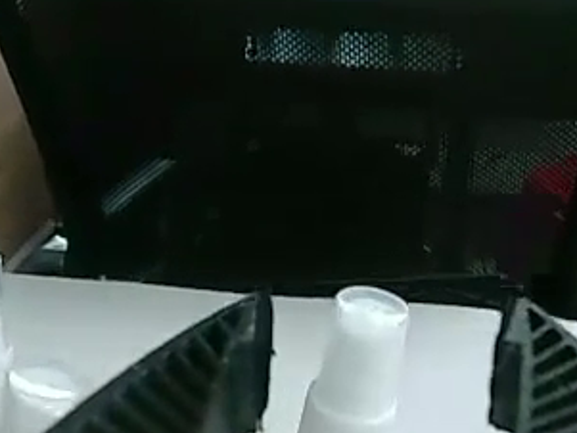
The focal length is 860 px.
The point at [543, 154] — depth?
Answer: 62.2 cm.
How much extra depth does the point at [31, 207] have over the point at [380, 87]?
Answer: 117.2 cm.
At what distance from the camera does the point at [484, 213] appear?
Answer: 66.8 cm.
quick q: the point at [369, 148] under 31 cm from the cam?
Answer: No.
What's the camera depth reading for the point at [393, 244]?
Answer: 69.9 cm.
The point at [294, 31] closer than 130 cm to the lens?
Answer: Yes.
Measure the point at [543, 154] to the point at [484, 213], straight line.
Answer: 7.2 cm.
